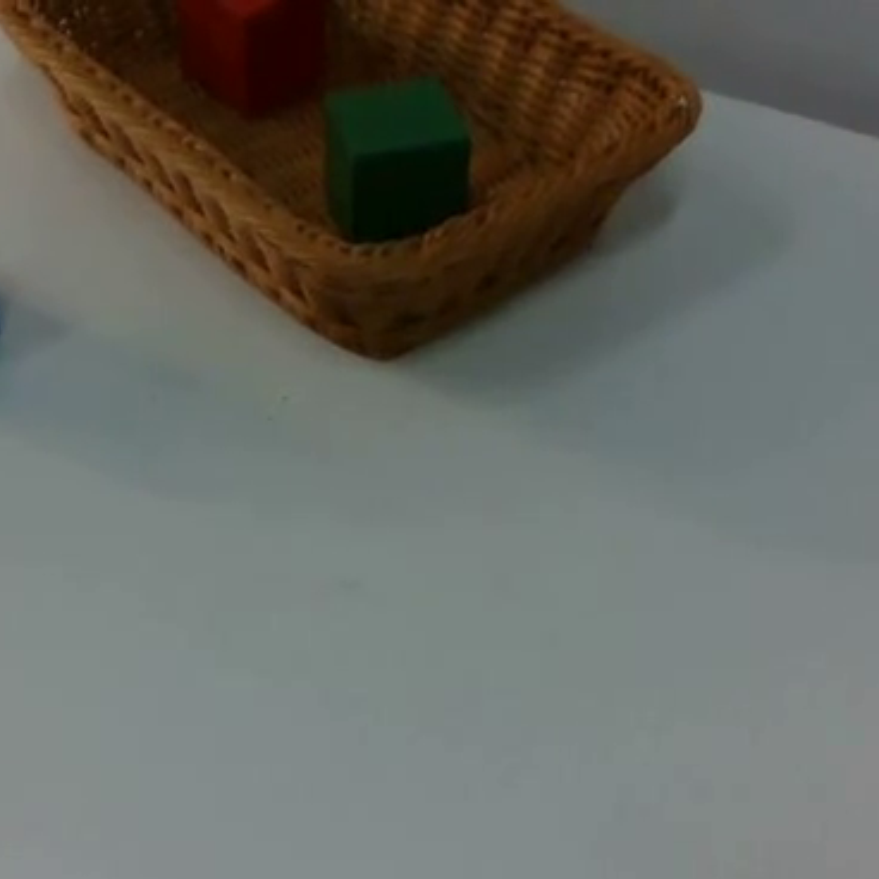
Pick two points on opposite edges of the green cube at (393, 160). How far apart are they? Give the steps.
Real size ≈ 6.2 cm
Endpoints: (325, 167), (470, 153)
Apparent size = √((470 − 325)² + (167 − 153)²) = 146 px
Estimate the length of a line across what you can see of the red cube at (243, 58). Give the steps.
Real size ≈ 6.7 cm
Endpoints: (182, 58), (323, 58)
Apparent size = 323 − 182 = 141 px
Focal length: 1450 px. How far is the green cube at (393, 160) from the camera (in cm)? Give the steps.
Distance = focal length × real size / apparent size = 1450 × 6.2 / 146 = 61.6 cm
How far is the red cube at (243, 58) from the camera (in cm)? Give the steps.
Distance = focal length × real size / apparent size = 1450 × 6.7 / 141 = 68.9 cm
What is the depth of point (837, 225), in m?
0.647
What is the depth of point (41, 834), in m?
0.448
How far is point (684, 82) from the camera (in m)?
0.598
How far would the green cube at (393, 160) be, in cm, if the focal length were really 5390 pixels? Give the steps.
Distance = focal length × real size / apparent size = 5390 × 6.2 / 146 = 228.9 cm
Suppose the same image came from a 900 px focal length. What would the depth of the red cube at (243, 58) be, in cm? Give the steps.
Distance = focal length × real size / apparent size = 900 × 6.7 / 141 = 42.8 cm
